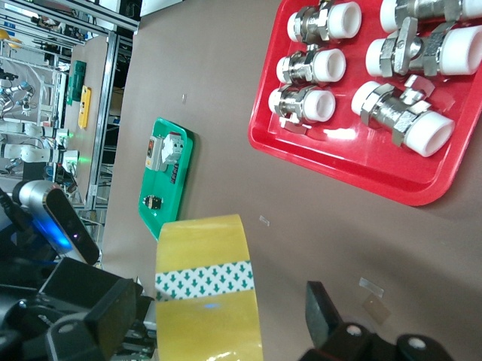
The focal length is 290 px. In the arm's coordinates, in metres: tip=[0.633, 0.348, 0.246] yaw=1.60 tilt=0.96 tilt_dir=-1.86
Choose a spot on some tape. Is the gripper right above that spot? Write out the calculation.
Tape: at (206, 296)
Going straight down, the gripper lands at: (223, 287)
Gap right in the image ≈ -0.004 m
Gap up in the image ≈ -0.005 m
Image right, in the arm's axes = (cos(yaw), sin(yaw)) = (cos(1.60), sin(1.60)) = (-0.029, 1.000)
Image up, in the arm's axes = (-sin(yaw), cos(yaw)) = (-1.000, -0.029)
Move = gap right × image right + gap up × image up = -0.004 × (-0.029, 1.000) + (-0.005) × (-1.000, -0.029) = (0.005, -0.004) m
New position = tip + move = (0.633, 0.348) + (0.005, -0.004) = (0.638, 0.344) m
Distance to move = √(0.005² + (-0.004)²) = 0.006 m
Lined up (within 0.02 m)? 0.006 < 0.02, so yes
